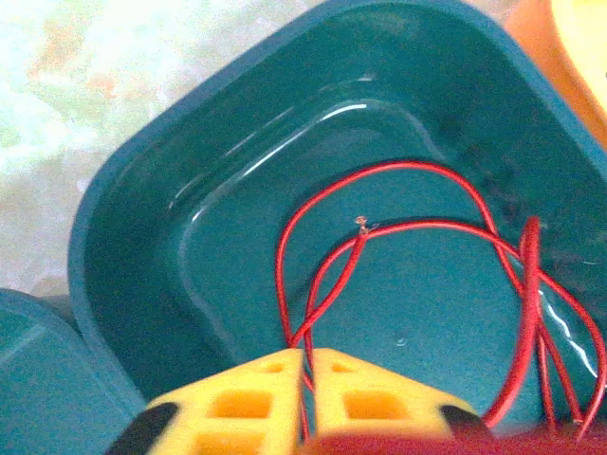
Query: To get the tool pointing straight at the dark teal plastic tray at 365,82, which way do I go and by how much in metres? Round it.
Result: Right by 0.02 metres / up by 0.05 metres
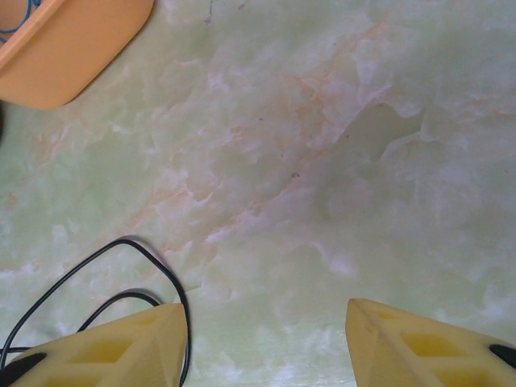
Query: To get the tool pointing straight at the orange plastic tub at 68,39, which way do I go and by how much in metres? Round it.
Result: Left by 0.12 metres / up by 0.08 metres
